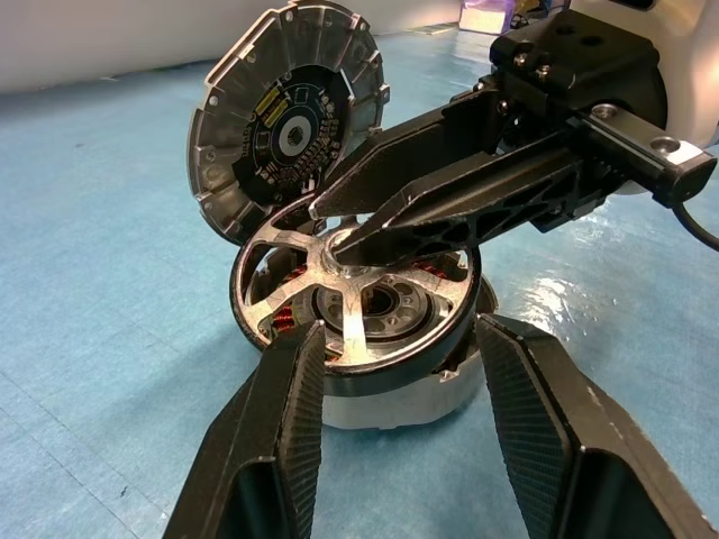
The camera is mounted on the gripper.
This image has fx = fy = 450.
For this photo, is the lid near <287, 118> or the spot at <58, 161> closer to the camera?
The lid near <287, 118> is nearer.
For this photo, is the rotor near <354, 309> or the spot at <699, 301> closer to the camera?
The rotor near <354, 309> is nearer.
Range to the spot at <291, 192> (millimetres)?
Estimated at 172 millimetres.
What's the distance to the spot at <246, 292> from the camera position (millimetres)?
It's roughly 140 millimetres from the lens.
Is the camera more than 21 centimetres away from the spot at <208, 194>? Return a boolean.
False
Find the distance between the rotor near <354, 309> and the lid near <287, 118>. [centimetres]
Best guess: 7.2 centimetres.
